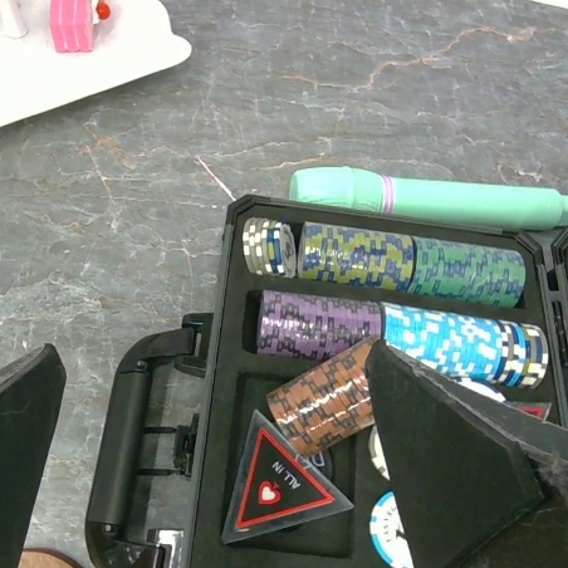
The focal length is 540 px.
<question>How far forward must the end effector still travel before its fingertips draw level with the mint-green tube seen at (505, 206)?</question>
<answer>8.5 inches</answer>
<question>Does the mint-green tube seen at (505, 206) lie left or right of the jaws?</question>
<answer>right</answer>
